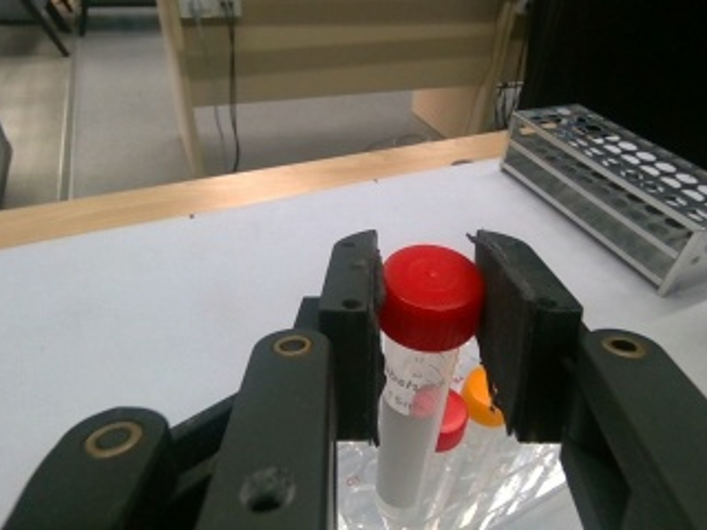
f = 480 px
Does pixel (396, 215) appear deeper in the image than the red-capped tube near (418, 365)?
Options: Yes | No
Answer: Yes
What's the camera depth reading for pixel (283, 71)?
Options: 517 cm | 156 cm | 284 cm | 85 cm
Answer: 156 cm
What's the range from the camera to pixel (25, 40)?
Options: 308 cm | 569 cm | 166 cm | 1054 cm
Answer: 308 cm
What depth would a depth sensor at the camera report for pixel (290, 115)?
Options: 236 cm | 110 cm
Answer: 236 cm
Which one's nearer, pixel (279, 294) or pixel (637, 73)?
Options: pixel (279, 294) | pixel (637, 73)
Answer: pixel (279, 294)
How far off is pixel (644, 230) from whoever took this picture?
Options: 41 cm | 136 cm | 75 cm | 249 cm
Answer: 41 cm
